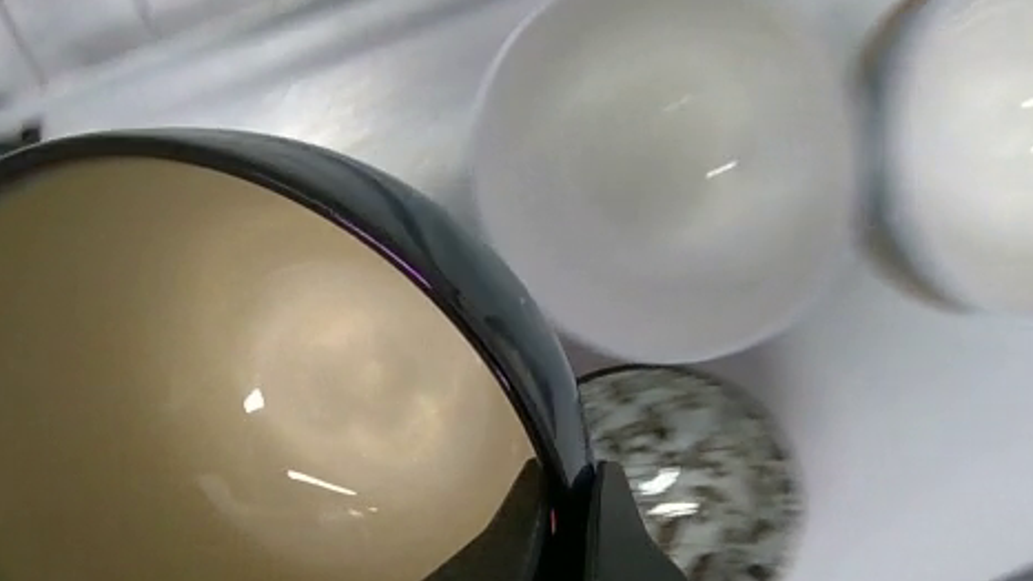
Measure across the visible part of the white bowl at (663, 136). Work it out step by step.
True size ≈ 11.5 cm
Opposite edges: (475, 170), (852, 159)
Size in pixels = √((852 − 475)² + (170 − 159)²) = 377 px
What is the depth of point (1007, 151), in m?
0.308
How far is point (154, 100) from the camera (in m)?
0.314
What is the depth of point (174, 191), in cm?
14.6
